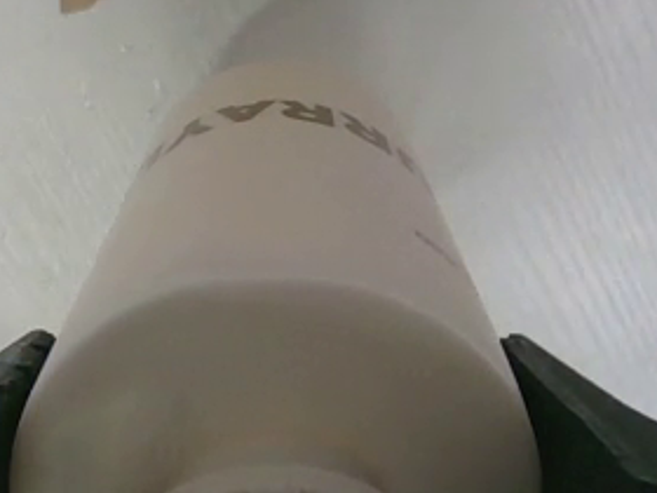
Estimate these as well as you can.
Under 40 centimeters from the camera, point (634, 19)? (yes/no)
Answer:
yes
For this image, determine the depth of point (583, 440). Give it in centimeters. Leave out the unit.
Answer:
10.6
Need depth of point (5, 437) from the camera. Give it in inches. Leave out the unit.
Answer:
4.5
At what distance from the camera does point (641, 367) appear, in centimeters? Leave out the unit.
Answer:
28.0
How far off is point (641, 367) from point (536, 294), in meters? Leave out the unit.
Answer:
0.040
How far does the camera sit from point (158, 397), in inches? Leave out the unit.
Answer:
4.0
